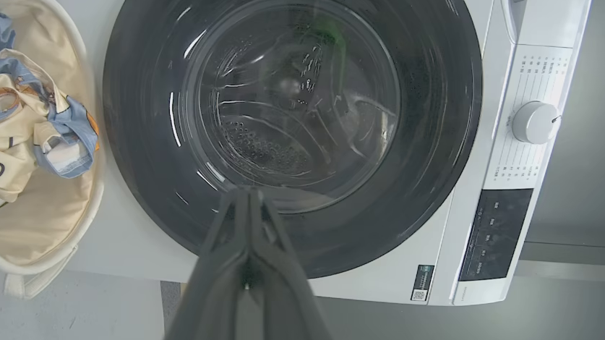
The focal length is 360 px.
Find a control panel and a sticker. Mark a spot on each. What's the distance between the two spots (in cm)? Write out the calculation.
Control panel: at (494, 234), depth ≈ 50.0 cm
Sticker: at (423, 273), depth ≈ 53.4 cm
Gap across the image ≈ 11.0 cm
Depth gap = 53.4 − 50.0 = 3.4 cm
Distance = √(gap across the image² + depth gap²) = √(11.0² + 3.4²) = 11.5 cm
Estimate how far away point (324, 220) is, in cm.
51.4
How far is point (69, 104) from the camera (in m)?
0.46
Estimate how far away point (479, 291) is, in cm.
53.6
